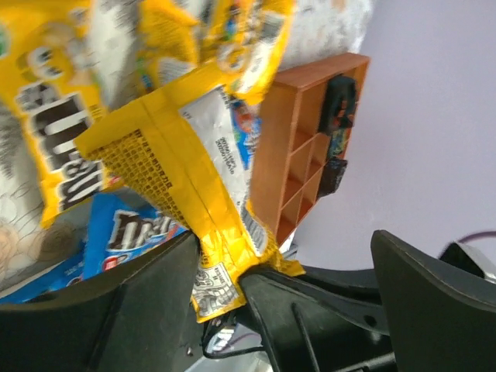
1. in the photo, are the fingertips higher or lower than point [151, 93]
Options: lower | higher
lower
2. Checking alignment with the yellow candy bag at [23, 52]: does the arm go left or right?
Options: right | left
left
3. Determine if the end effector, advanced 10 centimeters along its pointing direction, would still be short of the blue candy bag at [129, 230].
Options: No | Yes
No
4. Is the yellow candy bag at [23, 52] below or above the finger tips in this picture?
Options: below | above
above
